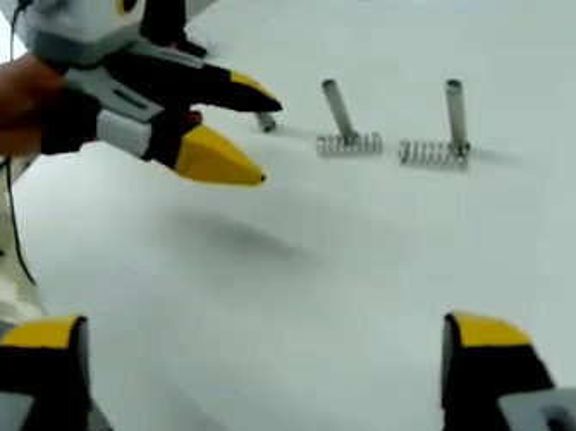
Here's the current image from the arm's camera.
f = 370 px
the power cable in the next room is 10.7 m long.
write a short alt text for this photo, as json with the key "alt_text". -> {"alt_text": "a black and yellow gripper reaching over a white surface with small metal springs and pins"}
the pins located at [334, 112] or the spot at [447, 38] nearer to camera
Answer in a sentence. -> For the pins located at [334, 112] versus the spot at [447, 38], closer to the camera is the pins located at [334, 112].
Work out how far the spot at [367, 237] is from the camera's viewpoint. Roughly is fine. Answer in a sentence. -> The distance between the lens and the spot at [367, 237] is 9in.
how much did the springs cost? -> can't tell from the photo
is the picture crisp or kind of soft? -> it's fairly soft and a bit blurry, though the main shapes are still easy to make out.
Camera-to-spot at [150, 205] range? Roughly is fine. Answer in a sentence. -> Judging by eye, the spot at [150, 205] is 13in from the camera.
Can you tell me whether the spot at [16, 287] or the spot at [64, 169] is closer to the camera? Answer in a sentence. -> The nearer to the camera, of the spot at [16, 287] and the spot at [64, 169], is the spot at [64, 169].
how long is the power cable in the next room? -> 10.7 m
